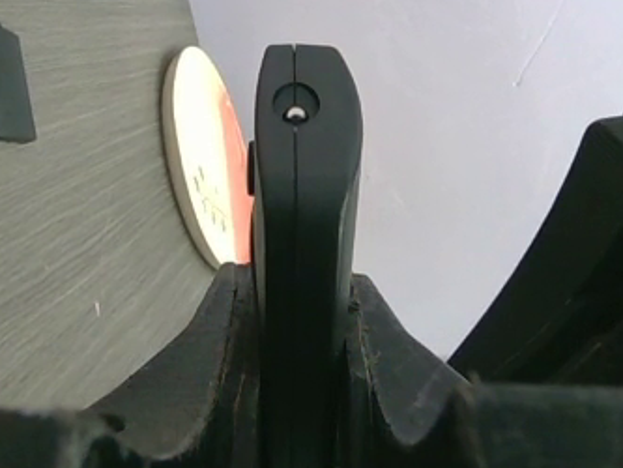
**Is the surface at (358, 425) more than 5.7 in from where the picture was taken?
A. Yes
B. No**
B

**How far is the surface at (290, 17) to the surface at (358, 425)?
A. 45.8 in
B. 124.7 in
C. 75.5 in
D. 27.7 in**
D

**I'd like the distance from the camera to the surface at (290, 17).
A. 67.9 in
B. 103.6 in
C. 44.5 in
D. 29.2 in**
D

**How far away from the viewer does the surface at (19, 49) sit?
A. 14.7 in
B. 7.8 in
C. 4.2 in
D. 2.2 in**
A

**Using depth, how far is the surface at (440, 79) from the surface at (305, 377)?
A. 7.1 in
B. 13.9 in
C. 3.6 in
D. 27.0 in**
D

